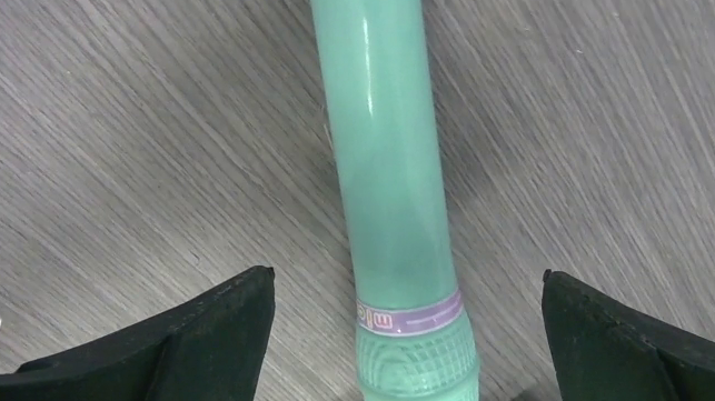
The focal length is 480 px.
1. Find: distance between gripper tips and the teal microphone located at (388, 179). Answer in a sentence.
The gap between the jaw tips and the teal microphone located at (388, 179) is about 33 mm.
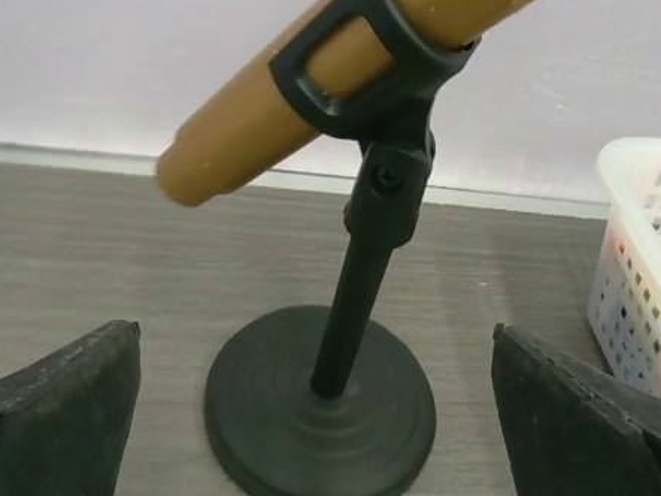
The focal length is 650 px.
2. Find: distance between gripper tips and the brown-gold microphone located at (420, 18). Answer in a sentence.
The gap between the jaw tips and the brown-gold microphone located at (420, 18) is about 83 mm.
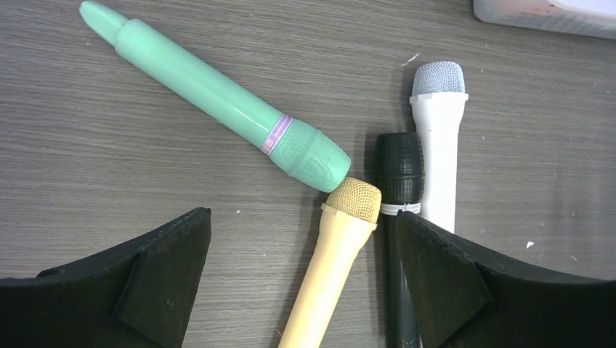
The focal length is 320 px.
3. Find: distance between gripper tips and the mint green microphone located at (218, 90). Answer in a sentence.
The gap between the jaw tips and the mint green microphone located at (218, 90) is about 139 mm.
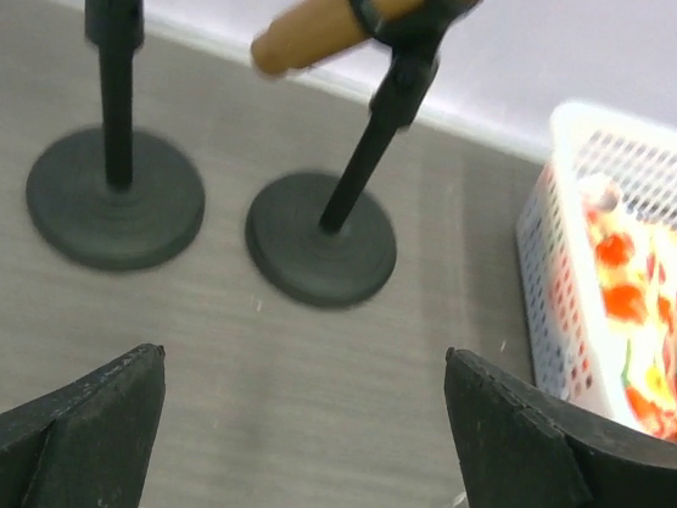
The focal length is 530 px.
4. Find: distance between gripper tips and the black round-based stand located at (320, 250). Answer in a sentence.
The gap between the jaw tips and the black round-based stand located at (320, 250) is about 219 mm.
